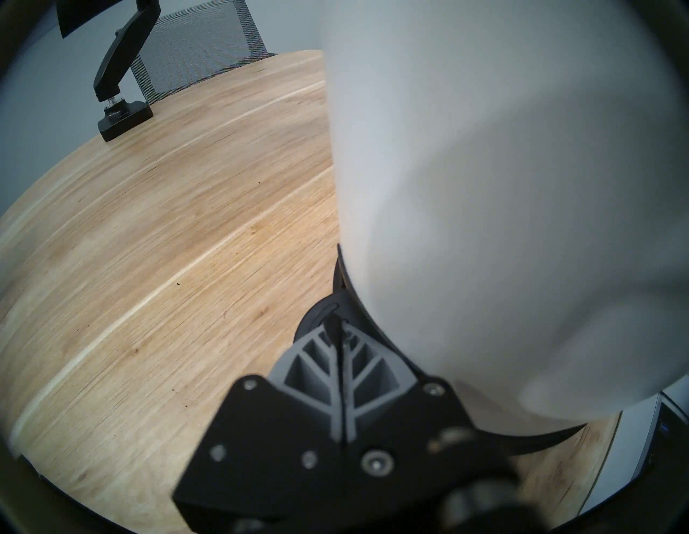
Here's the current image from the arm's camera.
point 281,245 / point 210,133 distance (millimeters) = 242
point 276,186 / point 204,70 distance (millimeters) = 859
point 280,506 / point 155,158 distance (millimeters) = 378
depth reading for point 281,245 (millimeters) = 186
point 280,506 depth (from camera) (millimeters) = 40
camera range to point 210,133 (millimeters) = 320
point 204,70 range from camera (millimeters) = 753
